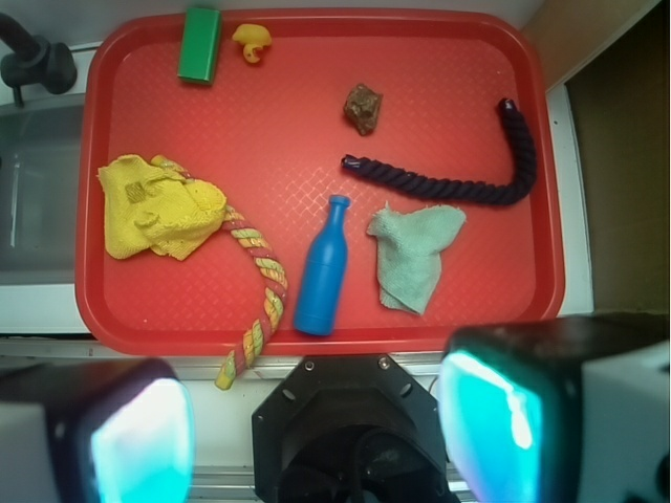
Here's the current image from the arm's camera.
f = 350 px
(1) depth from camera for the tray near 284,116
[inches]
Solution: It's 12.4 inches away.
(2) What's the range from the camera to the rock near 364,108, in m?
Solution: The camera is 0.300 metres from the rock near 364,108.
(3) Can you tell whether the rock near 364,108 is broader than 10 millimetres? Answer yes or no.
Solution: yes
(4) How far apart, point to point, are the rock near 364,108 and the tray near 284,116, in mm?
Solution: Close to 72 millimetres.
